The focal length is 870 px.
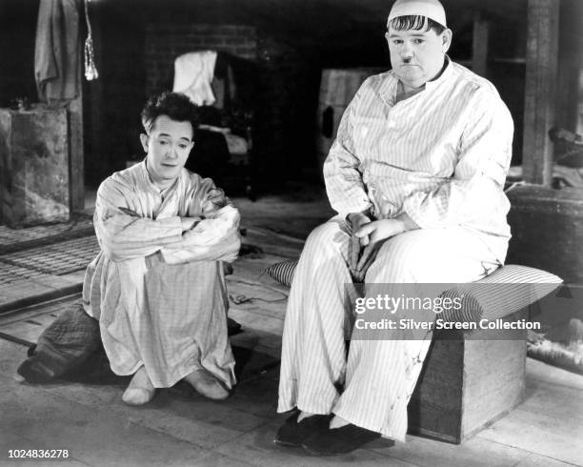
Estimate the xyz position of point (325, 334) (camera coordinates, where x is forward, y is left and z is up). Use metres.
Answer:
(3.18, -0.12, -0.37)

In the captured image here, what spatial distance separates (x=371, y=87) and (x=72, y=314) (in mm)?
1627

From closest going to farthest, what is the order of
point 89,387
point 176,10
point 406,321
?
1. point 406,321
2. point 89,387
3. point 176,10

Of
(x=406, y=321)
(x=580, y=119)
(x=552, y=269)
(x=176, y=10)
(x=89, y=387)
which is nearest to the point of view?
(x=406, y=321)

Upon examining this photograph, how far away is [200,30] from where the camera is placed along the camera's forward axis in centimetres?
956

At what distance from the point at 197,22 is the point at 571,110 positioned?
13.5 feet

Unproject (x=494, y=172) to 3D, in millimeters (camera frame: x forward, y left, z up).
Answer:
(3244, -758, 229)

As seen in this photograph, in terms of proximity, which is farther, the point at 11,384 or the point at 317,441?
the point at 11,384

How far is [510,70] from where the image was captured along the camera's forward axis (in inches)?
318

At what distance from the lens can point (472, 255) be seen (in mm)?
3262

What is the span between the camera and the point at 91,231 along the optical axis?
692 cm

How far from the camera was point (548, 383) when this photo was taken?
3791 millimetres

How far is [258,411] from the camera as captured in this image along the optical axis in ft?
11.4

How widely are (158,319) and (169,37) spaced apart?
21.9 ft

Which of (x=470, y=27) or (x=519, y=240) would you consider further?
(x=470, y=27)

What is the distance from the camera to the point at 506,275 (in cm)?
333

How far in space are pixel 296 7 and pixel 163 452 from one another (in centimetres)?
657

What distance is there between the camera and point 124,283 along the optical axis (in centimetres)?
353

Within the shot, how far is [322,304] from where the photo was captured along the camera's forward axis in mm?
3189

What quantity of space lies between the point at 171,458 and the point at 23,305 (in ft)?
7.17

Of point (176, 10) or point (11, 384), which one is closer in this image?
point (11, 384)

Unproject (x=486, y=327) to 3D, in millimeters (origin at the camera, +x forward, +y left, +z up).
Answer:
(3221, -720, -347)

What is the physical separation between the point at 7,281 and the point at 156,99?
2.20 m
